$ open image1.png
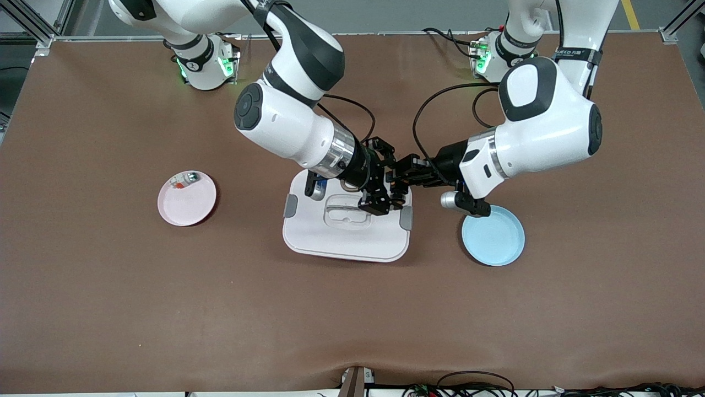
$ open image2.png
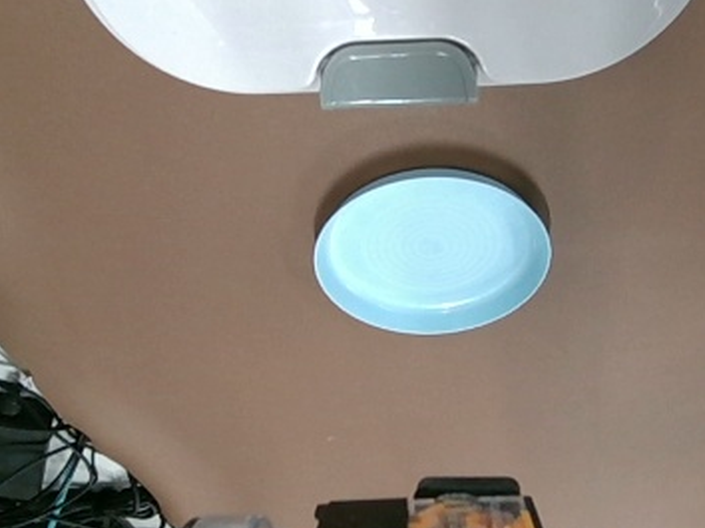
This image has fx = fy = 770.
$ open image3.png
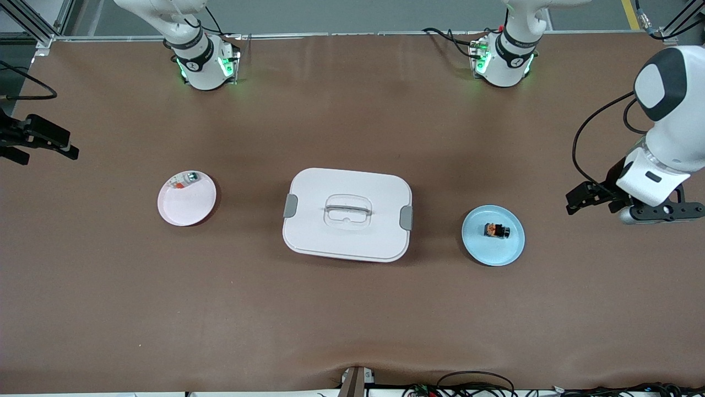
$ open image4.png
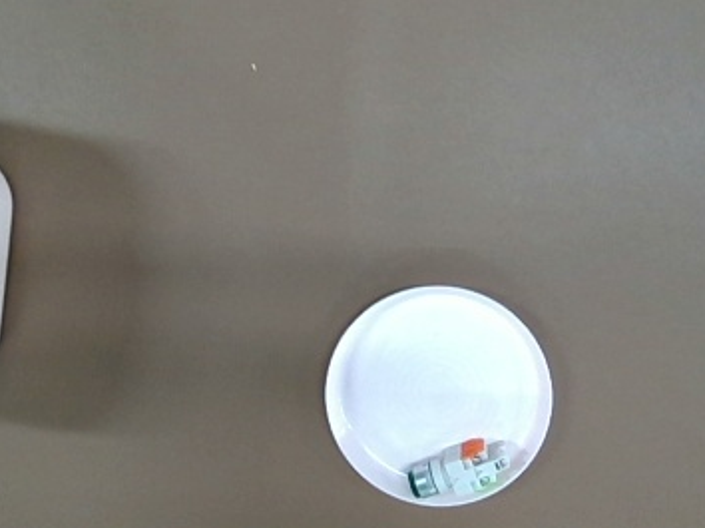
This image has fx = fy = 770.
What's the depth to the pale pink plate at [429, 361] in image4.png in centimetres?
64.1 cm
